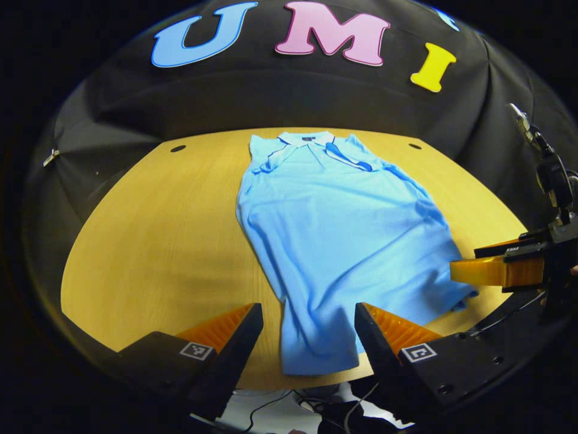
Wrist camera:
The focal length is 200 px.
How do the spot at <398, 337> and the spot at <163, 212> compare, which is closer to the camera? Answer: The spot at <398, 337>.
18 inches: is the spot at <222, 286> farther than that from the camera? Answer: No.
For the log: distance between the spot at <398, 337> and the spot at <230, 333>? Answer: 3.9 inches.
From where the camera stands, is the spot at <222, 254> or the spot at <178, 317> closer? Answer: The spot at <178, 317>.
Depth reading at the spot at <230, 333>? Answer: 3.7 inches.
What depth would a depth sensor at the camera report for the spot at <223, 123>? Answer: 22.6 inches.
Any idea how far the spot at <222, 254> is from the spot at <222, 286>? Answer: 1.9 inches.
